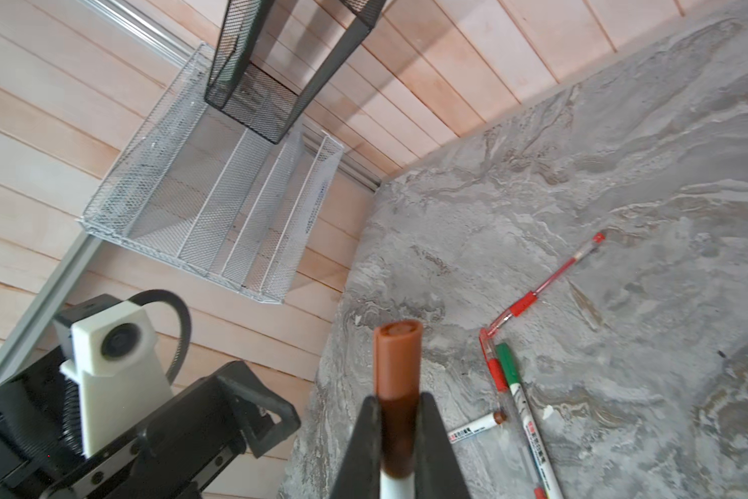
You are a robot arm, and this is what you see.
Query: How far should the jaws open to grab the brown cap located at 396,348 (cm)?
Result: 1.0cm
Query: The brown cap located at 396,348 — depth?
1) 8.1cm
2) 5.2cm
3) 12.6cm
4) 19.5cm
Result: 1) 8.1cm
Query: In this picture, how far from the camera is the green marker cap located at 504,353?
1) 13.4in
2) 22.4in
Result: 1) 13.4in
